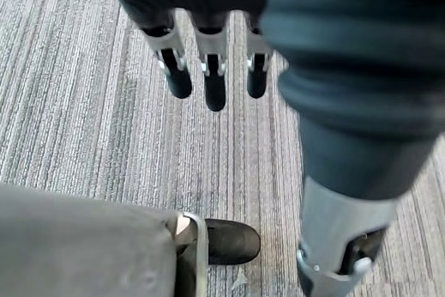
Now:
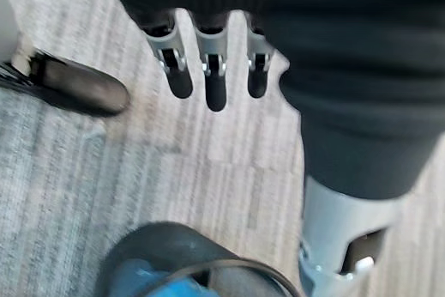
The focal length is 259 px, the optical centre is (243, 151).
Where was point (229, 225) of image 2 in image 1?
out of view
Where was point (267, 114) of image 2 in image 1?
hidden
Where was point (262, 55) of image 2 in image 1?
on the gripper
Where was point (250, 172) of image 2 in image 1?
[386, 291]
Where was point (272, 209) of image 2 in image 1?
out of view
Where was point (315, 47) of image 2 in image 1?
on the gripper
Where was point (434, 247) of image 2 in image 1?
out of view
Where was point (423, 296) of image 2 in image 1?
out of view
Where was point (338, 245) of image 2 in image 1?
on the gripper
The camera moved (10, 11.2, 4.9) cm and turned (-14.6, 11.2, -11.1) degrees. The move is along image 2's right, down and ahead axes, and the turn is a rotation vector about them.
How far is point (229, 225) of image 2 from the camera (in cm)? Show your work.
Same point in image 1: out of view, so can't triangulate
Depth ≈ 48.2 cm
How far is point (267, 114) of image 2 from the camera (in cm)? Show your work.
Same point in image 1: hidden, so can't triangulate
Depth ≈ 52.4 cm
